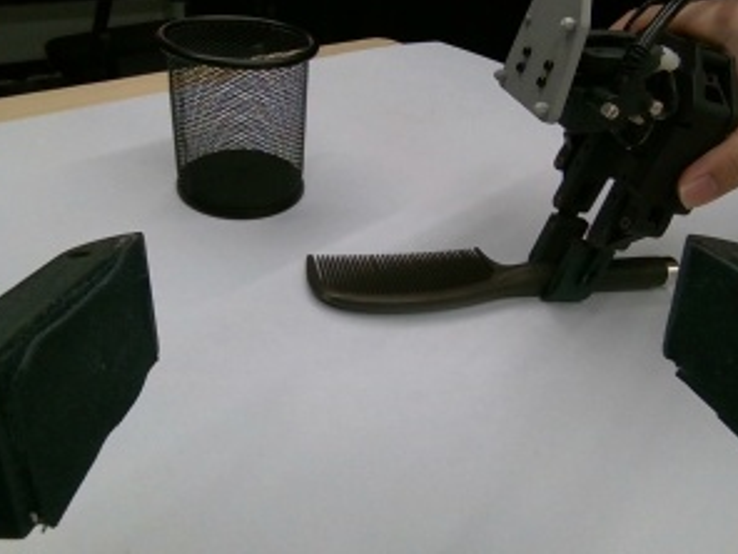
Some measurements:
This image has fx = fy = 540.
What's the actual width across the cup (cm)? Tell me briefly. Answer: Something like 7.5cm.
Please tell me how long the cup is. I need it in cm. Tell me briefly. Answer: Looks like 12.7cm.
